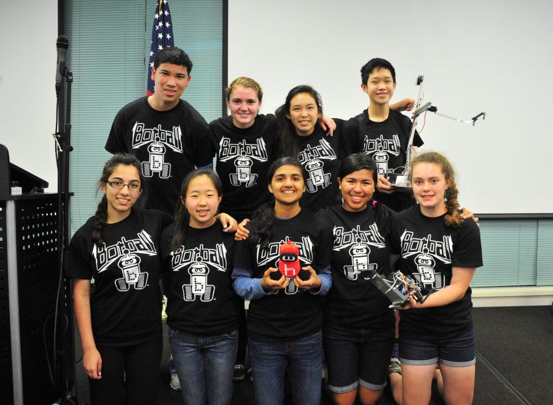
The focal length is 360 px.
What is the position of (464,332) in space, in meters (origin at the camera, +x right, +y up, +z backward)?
(0.97, -0.67, -1.87)

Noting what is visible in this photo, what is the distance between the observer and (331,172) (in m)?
2.35

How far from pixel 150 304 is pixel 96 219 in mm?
509

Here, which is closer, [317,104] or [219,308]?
[219,308]

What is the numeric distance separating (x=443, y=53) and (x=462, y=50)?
0.22 m

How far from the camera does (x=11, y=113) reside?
4.02 m

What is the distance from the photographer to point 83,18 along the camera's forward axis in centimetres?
405

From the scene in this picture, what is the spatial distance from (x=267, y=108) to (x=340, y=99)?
31.7 inches

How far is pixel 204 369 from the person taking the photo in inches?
71.7

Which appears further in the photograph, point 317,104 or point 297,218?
point 317,104

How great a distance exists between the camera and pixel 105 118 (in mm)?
4125

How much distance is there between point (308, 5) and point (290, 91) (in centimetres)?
212

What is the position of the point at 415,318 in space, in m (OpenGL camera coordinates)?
(0.73, -0.61, -1.92)

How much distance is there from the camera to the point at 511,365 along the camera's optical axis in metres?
2.84

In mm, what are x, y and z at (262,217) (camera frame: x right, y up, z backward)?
(-74, -79, -1874)

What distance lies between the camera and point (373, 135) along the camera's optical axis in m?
2.48

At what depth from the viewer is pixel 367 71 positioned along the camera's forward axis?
2.49 metres

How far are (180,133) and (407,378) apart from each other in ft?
6.32

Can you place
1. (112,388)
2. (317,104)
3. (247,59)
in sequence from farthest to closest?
(247,59)
(317,104)
(112,388)

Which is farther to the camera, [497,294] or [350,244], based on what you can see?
[497,294]

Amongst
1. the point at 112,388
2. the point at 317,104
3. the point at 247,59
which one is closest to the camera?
the point at 112,388

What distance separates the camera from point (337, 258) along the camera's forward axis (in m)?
1.94

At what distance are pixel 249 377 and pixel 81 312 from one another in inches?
54.0
